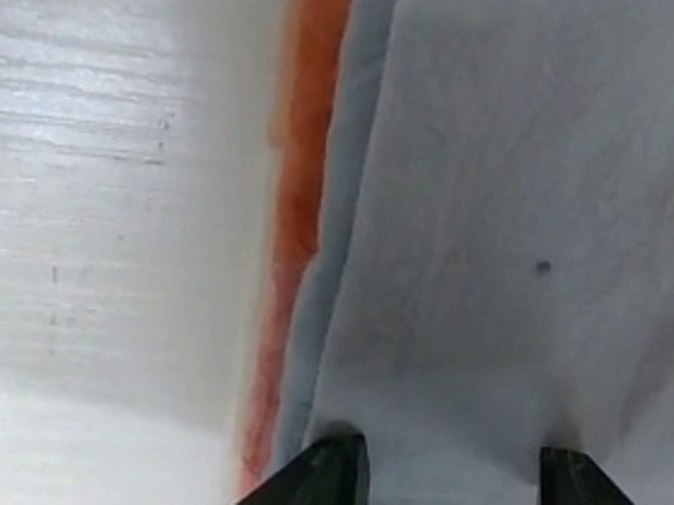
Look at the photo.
(1) Estimate how far point 107,308 lies from point 460,431 in the physical scene. Tell me briefly.
Solution: 0.053 m
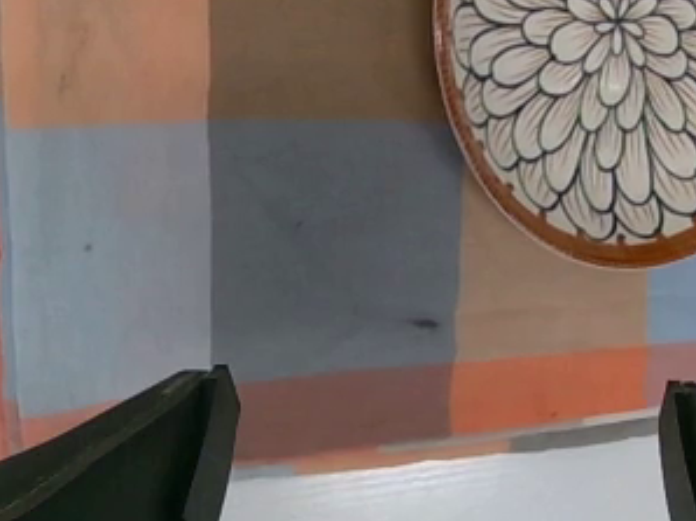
(2) Estimate how far point 451,512 lies from point 87,356 in the physical scene. Tell me briefly.
Solution: 0.183 m
